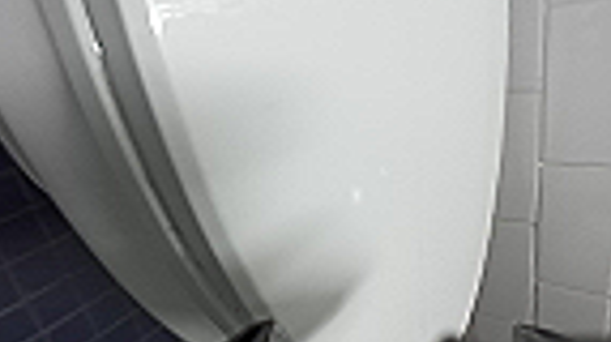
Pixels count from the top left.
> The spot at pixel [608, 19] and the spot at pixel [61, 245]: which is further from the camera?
the spot at pixel [61, 245]
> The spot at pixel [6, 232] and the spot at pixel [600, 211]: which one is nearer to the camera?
the spot at pixel [600, 211]
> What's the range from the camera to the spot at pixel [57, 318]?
49.8 centimeters
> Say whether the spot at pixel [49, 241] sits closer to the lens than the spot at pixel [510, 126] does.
no
